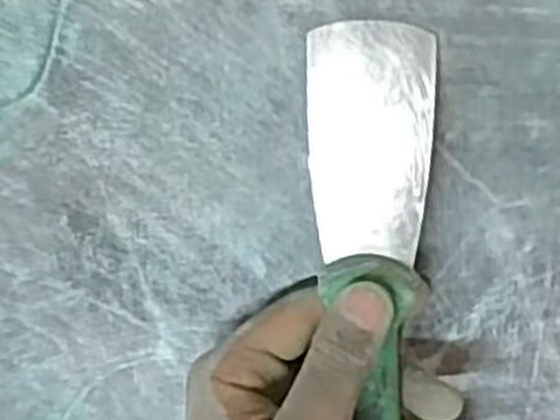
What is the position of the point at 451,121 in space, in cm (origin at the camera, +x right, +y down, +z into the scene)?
(5.6, -2.9, 29.6)

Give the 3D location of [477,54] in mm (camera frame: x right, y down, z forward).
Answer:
(62, -48, 285)

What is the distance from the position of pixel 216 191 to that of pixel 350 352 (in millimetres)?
75

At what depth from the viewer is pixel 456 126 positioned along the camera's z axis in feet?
0.973

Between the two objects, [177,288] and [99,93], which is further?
[177,288]

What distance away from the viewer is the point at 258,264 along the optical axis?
0.330 m

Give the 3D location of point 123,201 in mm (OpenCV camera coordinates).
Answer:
(-56, -3, 326)

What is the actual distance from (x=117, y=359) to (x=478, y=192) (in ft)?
0.507

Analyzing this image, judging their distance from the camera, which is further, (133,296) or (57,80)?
(133,296)

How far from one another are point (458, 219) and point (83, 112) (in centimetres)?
13.2

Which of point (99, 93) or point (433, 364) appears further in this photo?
point (433, 364)

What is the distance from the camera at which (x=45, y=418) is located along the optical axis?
37.3 cm

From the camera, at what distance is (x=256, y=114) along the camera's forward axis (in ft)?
0.998

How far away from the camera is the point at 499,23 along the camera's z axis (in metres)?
0.280

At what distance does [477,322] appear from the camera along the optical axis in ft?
1.077

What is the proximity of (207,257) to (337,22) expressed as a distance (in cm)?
9.9

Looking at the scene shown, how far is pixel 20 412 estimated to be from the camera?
37.4 cm

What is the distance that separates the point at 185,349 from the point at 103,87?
107mm

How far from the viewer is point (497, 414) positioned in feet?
1.134

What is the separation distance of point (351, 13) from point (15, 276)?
16.1 centimetres

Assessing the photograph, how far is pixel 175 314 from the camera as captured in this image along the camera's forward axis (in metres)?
0.345
